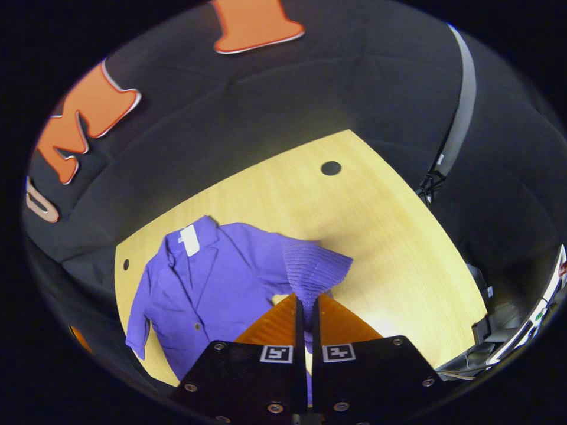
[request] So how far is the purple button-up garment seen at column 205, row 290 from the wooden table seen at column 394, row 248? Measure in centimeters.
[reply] About 41.8 cm
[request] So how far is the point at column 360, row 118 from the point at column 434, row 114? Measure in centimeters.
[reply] About 26.3 cm
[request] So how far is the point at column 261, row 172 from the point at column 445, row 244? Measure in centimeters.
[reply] About 51.4 cm
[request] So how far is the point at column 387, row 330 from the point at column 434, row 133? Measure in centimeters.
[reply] About 68.3 cm
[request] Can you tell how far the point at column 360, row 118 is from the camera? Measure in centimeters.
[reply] About 46.6 cm
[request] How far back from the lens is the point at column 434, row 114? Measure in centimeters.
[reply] About 37.4 cm
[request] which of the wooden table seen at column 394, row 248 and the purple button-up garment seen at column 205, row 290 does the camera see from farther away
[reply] The purple button-up garment
